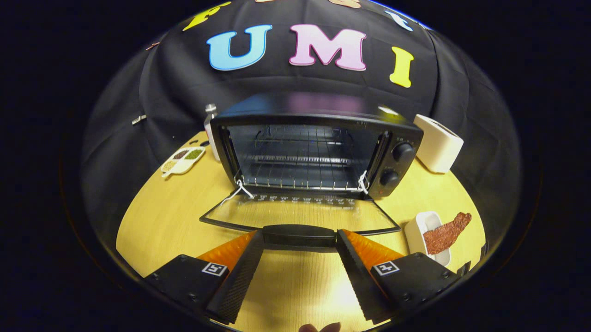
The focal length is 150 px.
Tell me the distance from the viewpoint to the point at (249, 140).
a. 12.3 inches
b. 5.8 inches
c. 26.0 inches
a.
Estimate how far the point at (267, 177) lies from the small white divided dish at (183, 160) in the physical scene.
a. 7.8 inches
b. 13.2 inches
b.
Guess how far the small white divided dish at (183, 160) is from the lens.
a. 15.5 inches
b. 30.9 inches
a.
